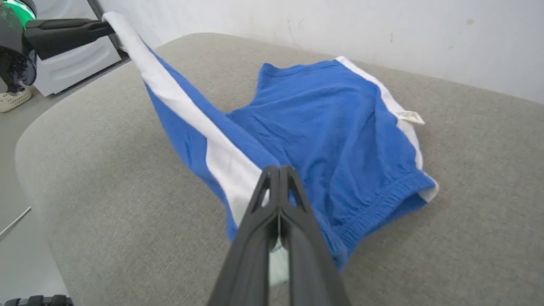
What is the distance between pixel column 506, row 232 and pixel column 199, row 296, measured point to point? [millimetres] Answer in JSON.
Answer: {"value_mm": 248}
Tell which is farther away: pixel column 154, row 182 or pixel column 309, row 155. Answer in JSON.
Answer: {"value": "pixel column 154, row 182"}
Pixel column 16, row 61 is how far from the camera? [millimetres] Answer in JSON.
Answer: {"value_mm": 237}
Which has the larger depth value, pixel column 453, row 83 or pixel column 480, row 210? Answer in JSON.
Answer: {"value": "pixel column 453, row 83"}
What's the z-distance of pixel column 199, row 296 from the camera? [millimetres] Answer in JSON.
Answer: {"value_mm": 217}
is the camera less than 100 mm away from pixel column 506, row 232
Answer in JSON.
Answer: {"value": false}
